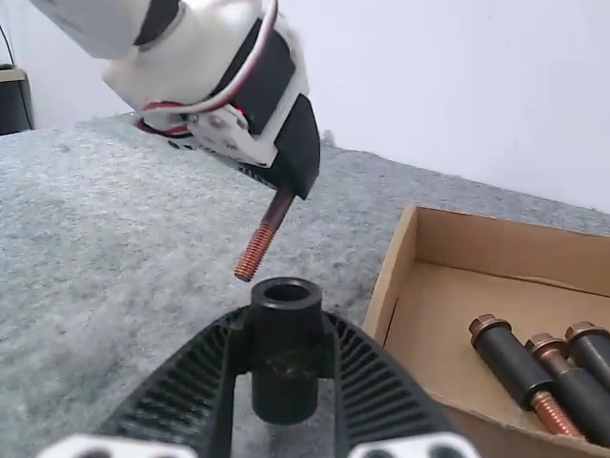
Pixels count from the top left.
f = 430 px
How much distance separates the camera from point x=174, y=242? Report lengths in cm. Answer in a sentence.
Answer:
Point x=174, y=242 has a depth from the camera of 29.3 cm.
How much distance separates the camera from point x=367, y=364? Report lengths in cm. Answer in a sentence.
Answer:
Point x=367, y=364 has a depth from the camera of 9.7 cm.
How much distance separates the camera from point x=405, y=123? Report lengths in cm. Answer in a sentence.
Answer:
Point x=405, y=123 has a depth from the camera of 48.7 cm.
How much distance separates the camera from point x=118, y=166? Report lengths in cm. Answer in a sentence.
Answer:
Point x=118, y=166 has a depth from the camera of 41.7 cm.
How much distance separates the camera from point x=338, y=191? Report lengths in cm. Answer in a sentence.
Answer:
Point x=338, y=191 has a depth from the camera of 39.2 cm.
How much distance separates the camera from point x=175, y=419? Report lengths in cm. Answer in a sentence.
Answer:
Point x=175, y=419 has a depth from the camera of 8.0 cm.
